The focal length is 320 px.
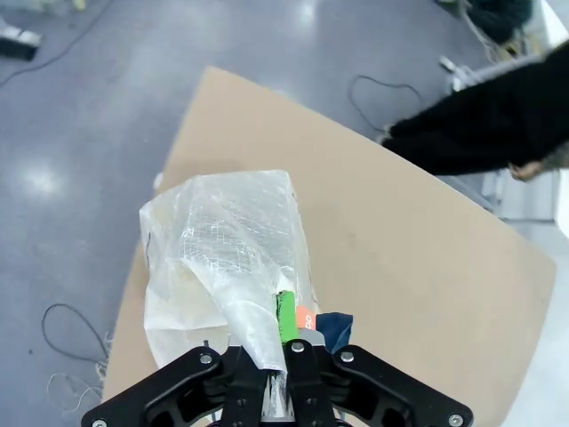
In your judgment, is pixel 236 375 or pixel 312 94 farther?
pixel 312 94

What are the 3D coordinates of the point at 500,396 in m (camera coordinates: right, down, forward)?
(0.651, 0.512, 0.675)

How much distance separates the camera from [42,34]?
106.5cm

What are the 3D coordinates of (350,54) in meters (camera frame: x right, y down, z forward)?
(0.387, -0.874, 1.520)

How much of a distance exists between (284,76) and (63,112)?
1018 mm

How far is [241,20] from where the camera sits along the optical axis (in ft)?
4.443

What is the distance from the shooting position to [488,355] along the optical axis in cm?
65.5

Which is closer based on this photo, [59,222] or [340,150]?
[340,150]

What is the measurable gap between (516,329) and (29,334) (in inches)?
71.43

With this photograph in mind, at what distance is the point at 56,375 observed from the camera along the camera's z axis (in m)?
1.088

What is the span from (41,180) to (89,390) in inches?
37.41

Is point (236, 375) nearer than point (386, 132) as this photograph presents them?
Yes

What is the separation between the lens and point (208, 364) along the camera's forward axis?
9.5cm

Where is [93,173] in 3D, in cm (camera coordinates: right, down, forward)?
(-75.9, -19.6, 117.7)

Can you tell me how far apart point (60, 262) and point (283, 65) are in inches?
52.15

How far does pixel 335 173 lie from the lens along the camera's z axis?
21.35 inches

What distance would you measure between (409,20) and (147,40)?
1598mm

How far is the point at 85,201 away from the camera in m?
1.166

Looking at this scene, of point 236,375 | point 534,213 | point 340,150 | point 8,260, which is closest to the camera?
point 236,375

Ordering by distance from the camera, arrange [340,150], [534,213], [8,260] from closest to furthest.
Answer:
[340,150] → [8,260] → [534,213]

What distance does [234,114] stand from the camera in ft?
1.607

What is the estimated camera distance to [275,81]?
1.384 metres

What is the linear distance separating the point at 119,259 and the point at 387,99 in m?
1.520
